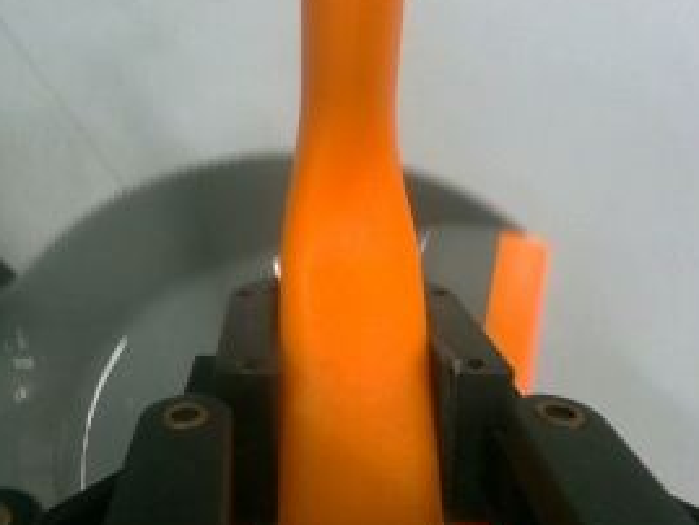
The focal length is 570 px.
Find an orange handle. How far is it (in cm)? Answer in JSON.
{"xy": [359, 445], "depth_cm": 7.6}
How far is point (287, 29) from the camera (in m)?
0.248
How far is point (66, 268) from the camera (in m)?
0.176
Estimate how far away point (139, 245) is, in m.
0.188
